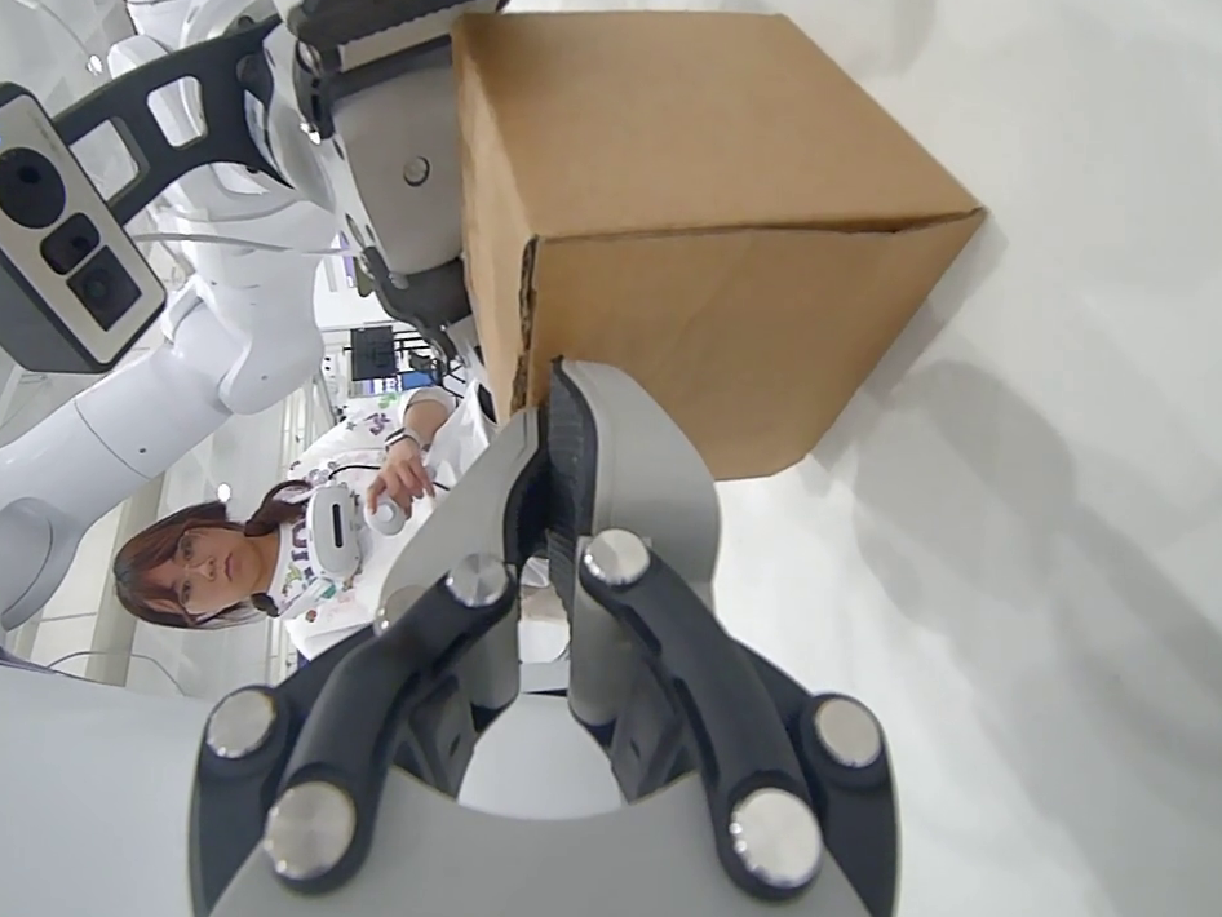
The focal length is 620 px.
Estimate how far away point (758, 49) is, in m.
0.13
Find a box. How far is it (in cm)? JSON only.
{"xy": [687, 203], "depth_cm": 9.7}
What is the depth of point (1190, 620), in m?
0.08
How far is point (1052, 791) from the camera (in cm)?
10.1
